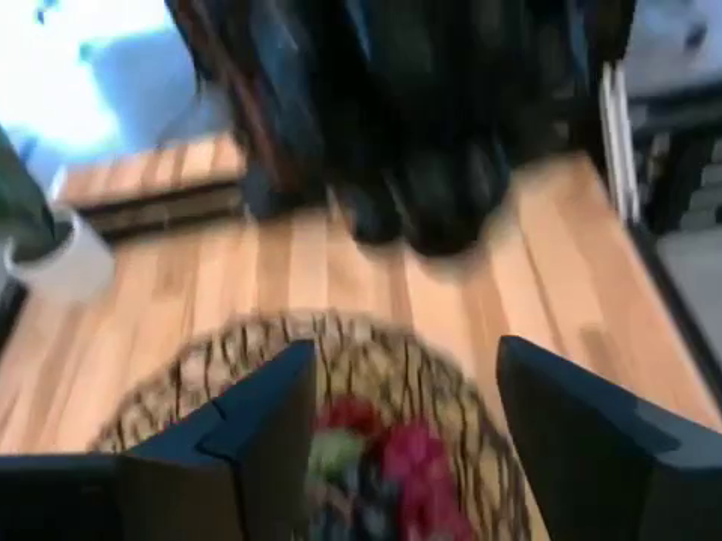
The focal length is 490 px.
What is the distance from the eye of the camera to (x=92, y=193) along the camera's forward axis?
2.394 feet

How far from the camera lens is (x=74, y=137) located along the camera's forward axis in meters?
2.535

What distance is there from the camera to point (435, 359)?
0.340 metres

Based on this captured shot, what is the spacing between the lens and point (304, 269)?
0.561 meters

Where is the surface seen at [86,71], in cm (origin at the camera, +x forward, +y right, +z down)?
(298.8, -169.2, -122.8)

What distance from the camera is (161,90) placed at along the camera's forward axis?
8.704ft

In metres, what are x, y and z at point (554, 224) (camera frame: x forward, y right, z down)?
(0.528, 0.209, -0.050)

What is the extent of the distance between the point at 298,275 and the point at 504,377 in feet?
1.531

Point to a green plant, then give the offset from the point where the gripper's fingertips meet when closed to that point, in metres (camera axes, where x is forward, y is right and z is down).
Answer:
(41,257), offset (0.452, -0.381, -0.035)

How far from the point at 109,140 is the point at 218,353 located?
2.452m

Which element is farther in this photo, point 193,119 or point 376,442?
point 193,119

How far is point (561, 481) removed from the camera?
0.257ft

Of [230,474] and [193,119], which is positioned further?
[193,119]

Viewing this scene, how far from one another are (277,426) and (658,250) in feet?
1.684

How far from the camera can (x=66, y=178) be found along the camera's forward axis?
0.774 metres

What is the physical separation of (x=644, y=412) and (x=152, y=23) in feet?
12.753

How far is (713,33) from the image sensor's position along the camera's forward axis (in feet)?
6.601

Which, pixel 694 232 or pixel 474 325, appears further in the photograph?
pixel 694 232
